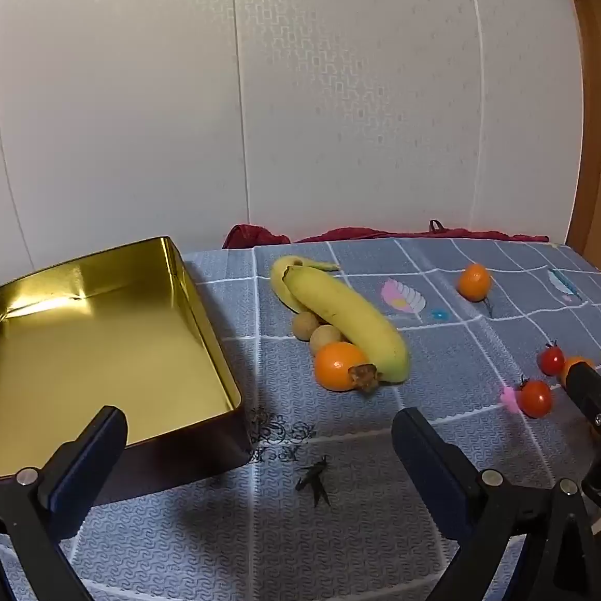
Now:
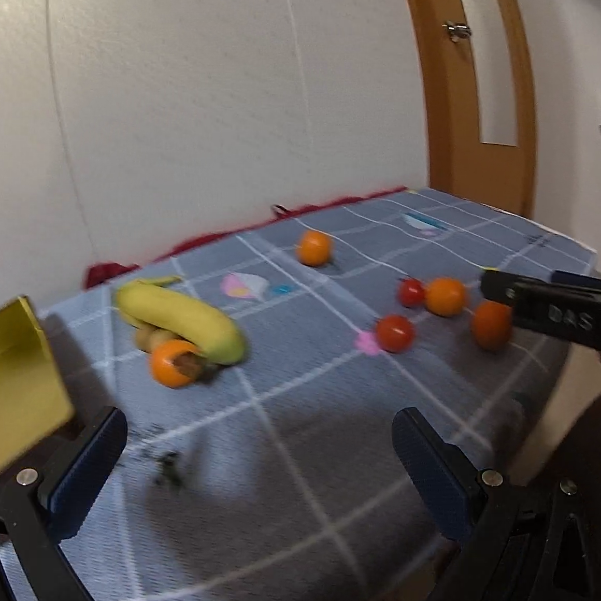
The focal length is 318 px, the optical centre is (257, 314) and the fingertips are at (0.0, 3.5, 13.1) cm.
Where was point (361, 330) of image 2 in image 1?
[506, 383]
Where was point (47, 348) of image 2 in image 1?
[185, 302]
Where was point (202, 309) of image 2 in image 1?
[374, 315]
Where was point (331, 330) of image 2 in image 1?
[481, 375]
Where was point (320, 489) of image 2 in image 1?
[446, 532]
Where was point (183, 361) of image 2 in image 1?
[364, 372]
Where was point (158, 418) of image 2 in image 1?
[310, 419]
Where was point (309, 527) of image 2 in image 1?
[431, 566]
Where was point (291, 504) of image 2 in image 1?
[421, 541]
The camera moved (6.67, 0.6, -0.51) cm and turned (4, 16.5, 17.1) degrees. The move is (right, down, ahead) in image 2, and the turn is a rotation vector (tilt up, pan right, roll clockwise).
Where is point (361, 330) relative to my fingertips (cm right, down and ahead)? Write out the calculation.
Same point in image 1: (506, 383)
Lens distortion: too large to triangulate
Depth by eye: about 25.7 cm
Right of the camera: about 8.7 cm
Down from the camera: about 1.3 cm
Offset = (right, down, depth) - fingertips = (8.7, 1.3, 25.7) - (0.0, 3.5, 13.1) = (8.7, -2.2, 12.6) cm
Between the fingers? no
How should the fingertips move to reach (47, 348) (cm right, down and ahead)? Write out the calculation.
Same point in image 1: (185, 302)
Lens distortion: too large to triangulate
Depth by eye: about 21.5 cm
Right of the camera: about -16.9 cm
Down from the camera: about 2.8 cm
Offset = (right, down, depth) - fingertips = (-16.9, 2.8, 21.5) - (0.0, 3.5, 13.1) = (-16.9, -0.7, 8.4) cm
Between the fingers? no
